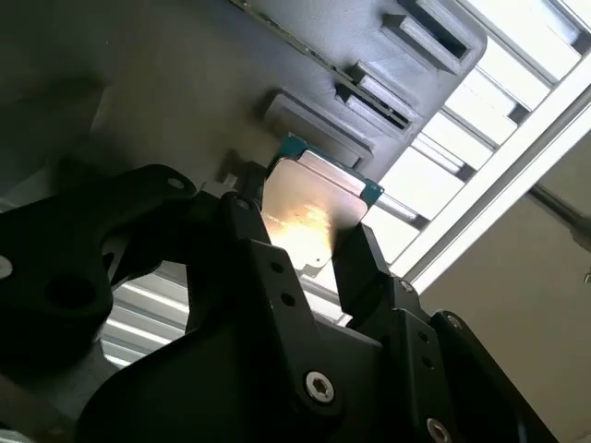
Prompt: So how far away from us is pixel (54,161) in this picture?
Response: Approximately 19.1 centimeters.

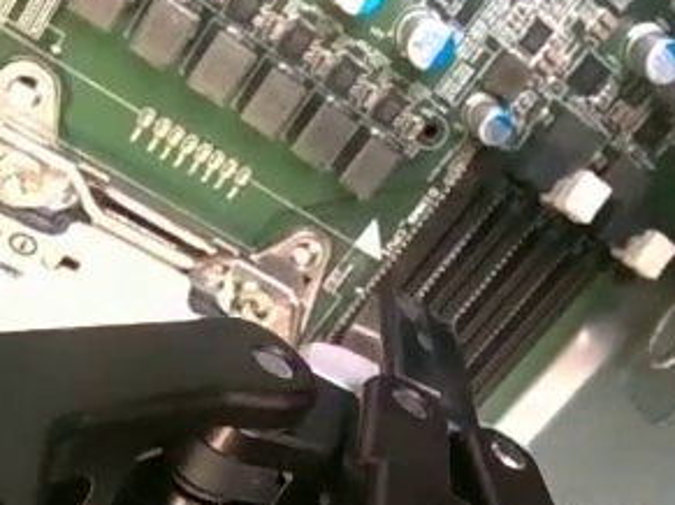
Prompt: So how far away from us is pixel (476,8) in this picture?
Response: Approximately 16.2 centimeters.

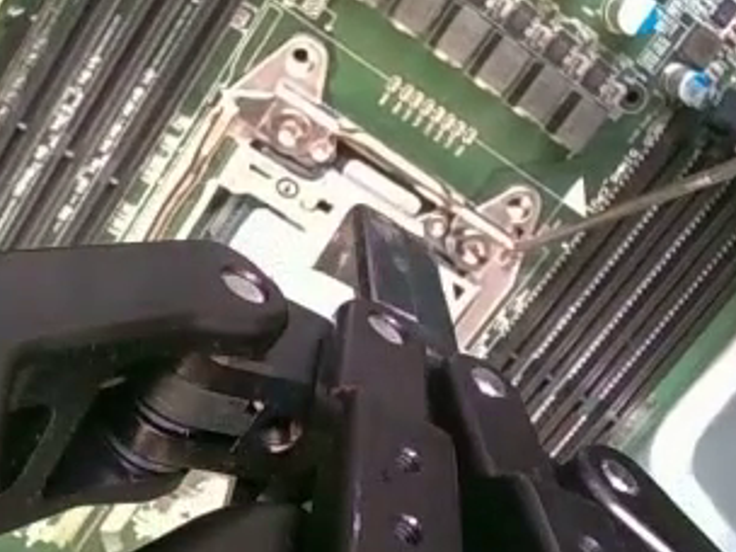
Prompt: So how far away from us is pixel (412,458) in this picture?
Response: Approximately 9.3 centimeters.

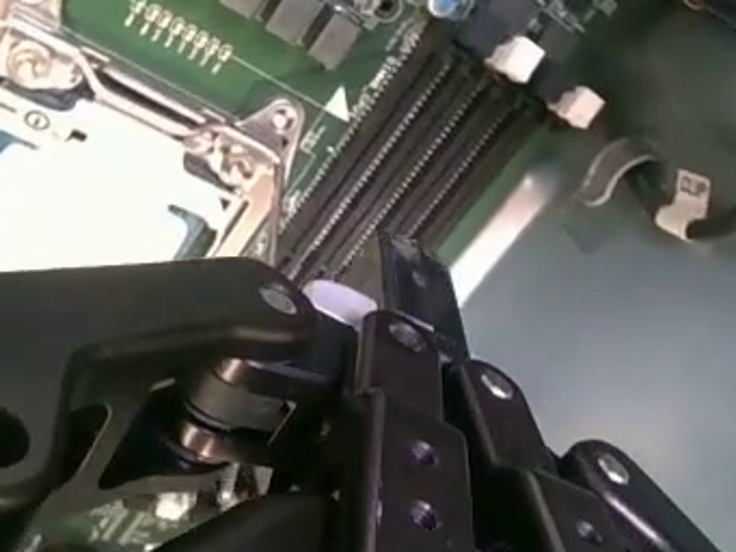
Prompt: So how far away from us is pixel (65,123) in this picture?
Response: Approximately 17.3 centimeters.

